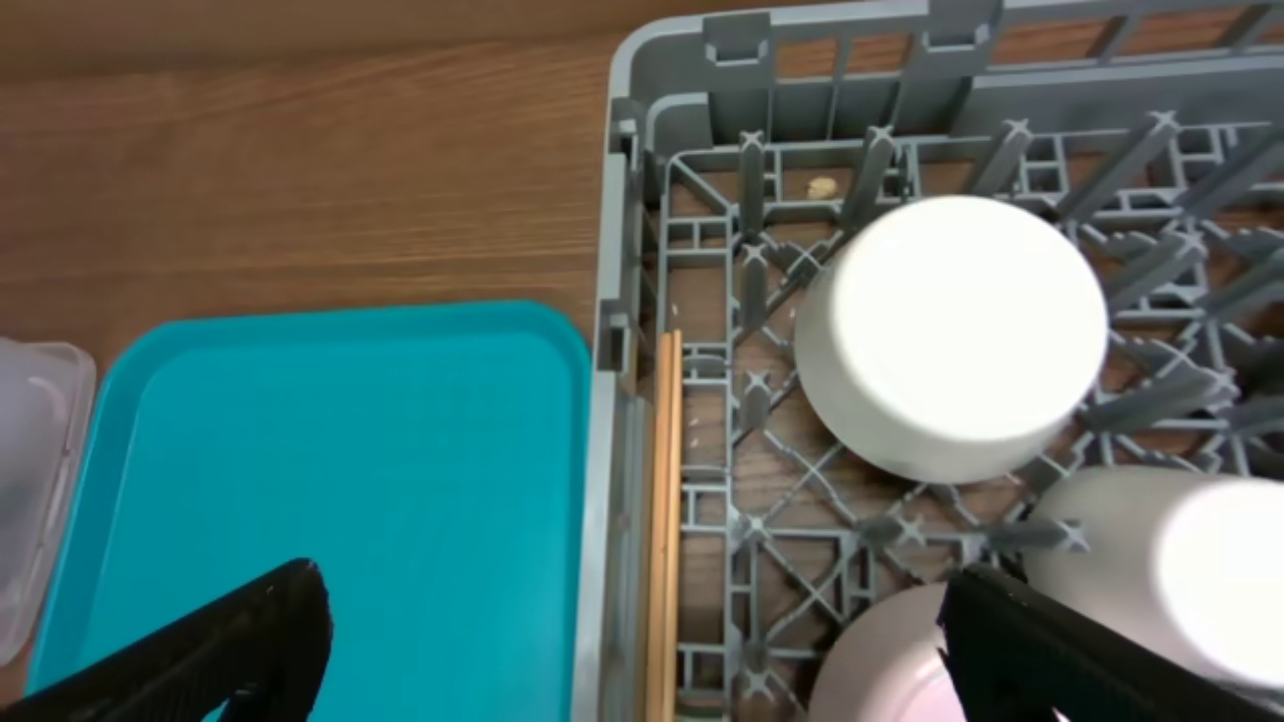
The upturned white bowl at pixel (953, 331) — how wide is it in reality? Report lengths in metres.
About 0.100 metres.

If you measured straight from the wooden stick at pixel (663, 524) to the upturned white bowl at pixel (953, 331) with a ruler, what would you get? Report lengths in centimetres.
Somewhere around 14.5 centimetres.

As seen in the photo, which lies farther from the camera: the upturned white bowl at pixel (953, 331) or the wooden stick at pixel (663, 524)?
the wooden stick

